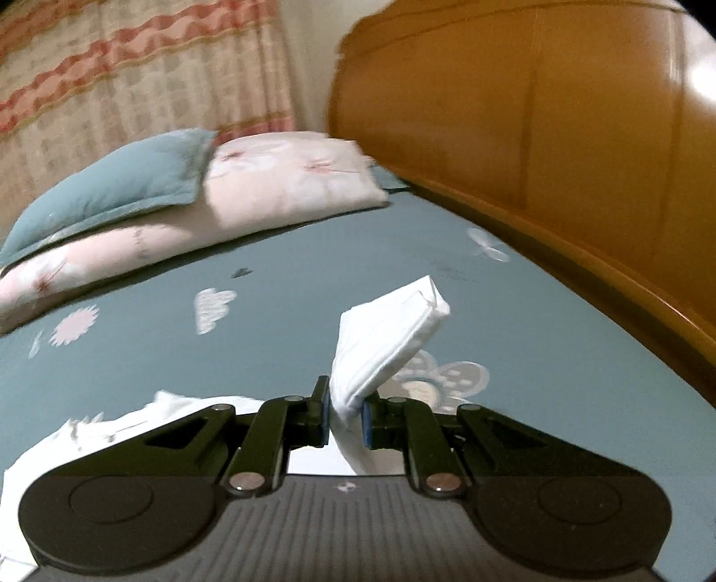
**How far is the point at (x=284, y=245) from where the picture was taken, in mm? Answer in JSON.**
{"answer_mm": 699}

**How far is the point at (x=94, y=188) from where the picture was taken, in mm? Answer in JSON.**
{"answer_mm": 589}

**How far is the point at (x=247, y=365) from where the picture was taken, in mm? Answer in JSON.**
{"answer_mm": 418}

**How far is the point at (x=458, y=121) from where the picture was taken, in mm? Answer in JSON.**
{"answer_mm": 592}

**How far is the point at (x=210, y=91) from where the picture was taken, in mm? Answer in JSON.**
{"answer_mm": 1719}

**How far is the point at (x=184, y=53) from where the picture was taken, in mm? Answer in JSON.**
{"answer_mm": 1500}

